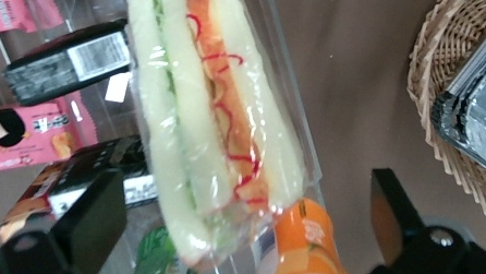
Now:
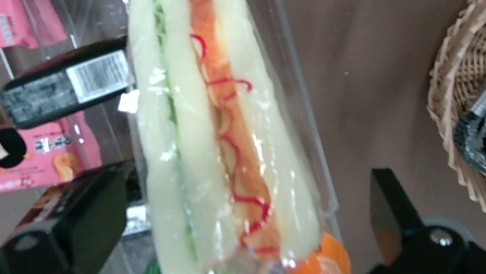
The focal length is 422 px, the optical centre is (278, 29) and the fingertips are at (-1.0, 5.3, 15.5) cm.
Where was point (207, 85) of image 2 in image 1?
[202, 60]
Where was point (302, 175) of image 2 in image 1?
[288, 137]
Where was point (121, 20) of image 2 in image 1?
[118, 3]
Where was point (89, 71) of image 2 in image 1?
[89, 51]
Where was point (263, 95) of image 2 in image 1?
[253, 68]
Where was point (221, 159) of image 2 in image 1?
[216, 124]
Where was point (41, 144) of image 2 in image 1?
[39, 124]
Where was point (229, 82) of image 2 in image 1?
[222, 57]
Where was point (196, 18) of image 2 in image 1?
out of view
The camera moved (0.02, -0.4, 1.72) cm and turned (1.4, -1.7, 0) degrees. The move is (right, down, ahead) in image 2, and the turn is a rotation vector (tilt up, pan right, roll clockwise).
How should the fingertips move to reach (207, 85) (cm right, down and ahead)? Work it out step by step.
Same point in image 1: (202, 60)
Lens distortion: small
With the camera's turn undone = (202, 60) rotated by (-1.4, 1.7, 0) degrees = (215, 70)
Disparity in y = 70 - 85 = -15 px
Pixels from centre = 70 - 29 = 41 px
Depth = (focal length * move down - pixels from centre * move ahead) / disparity = (422 * (-0.4) - 41 * 1.72) / (-15) = (-168.8 - 70.52) / (-15) = -239.32 / (-15) = 16.0 cm
Right of the camera = (x - centre x) * depth / focal length = (207 - 278) * 16.0 / 422 = -2.7 cm
Down from the camera = (y - centre y) * depth / focal length = (85 - 29) * 16.0 / 422 = 2.1 cm
From the fingertips = (right, down, depth) - fingertips = (-2.7, 2.1, 16.0) - (-1.0, 5.3, 15.5) = (-1.7, -3.2, 0.5) cm
If I closed now, would that point be between the fingertips? no
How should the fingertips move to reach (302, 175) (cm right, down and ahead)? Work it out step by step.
Same point in image 1: (288, 137)
Lens distortion: small
With the camera's turn undone = (288, 137) rotated by (-1.4, 1.7, 0) degrees = (301, 148)
Disparity in y = 148 - 175 = -27 px
Pixels from centre = 148 - 29 = 119 px
Depth = (focal length * move down - pixels from centre * move ahead) / disparity = (422 * (-0.4) - 119 * 1.72) / (-27) = (-168.8 - 204.68) / (-27) = -373.48 / (-27) = 13.8 cm
Right of the camera = (x - centre x) * depth / focal length = (302 - 278) * 13.8 / 422 = 0.8 cm
Down from the camera = (y - centre y) * depth / focal length = (175 - 29) * 13.8 / 422 = 4.8 cm
From the fingertips = (right, down, depth) - fingertips = (0.8, 4.8, 13.8) - (-1.0, 5.3, 15.5) = (1.8, -0.5, -1.7) cm
If I closed now, would that point be between the fingertips? yes
